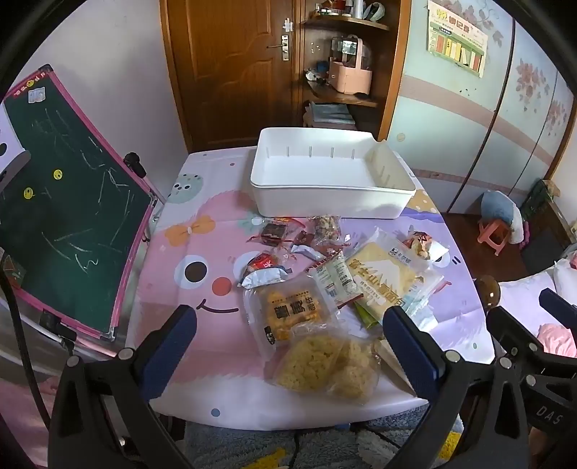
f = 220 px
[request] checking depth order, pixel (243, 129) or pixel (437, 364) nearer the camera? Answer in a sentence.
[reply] The closer one is pixel (437, 364).
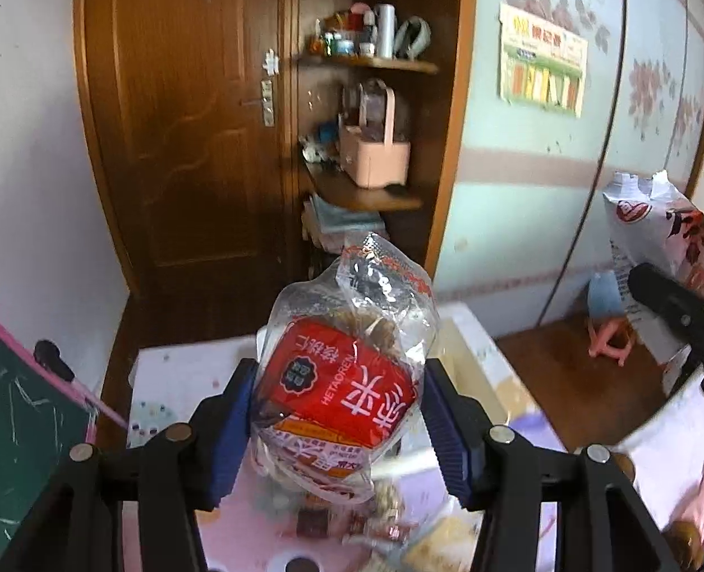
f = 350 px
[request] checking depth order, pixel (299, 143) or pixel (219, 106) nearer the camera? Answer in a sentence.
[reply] The closer one is pixel (219, 106).
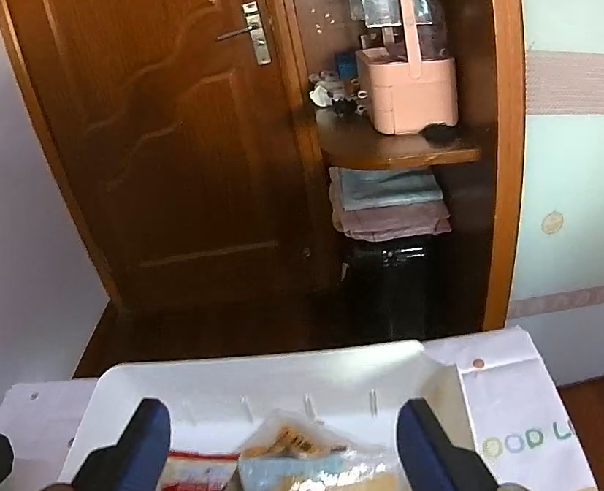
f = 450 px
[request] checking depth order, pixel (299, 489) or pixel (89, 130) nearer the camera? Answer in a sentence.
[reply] The closer one is pixel (299, 489).
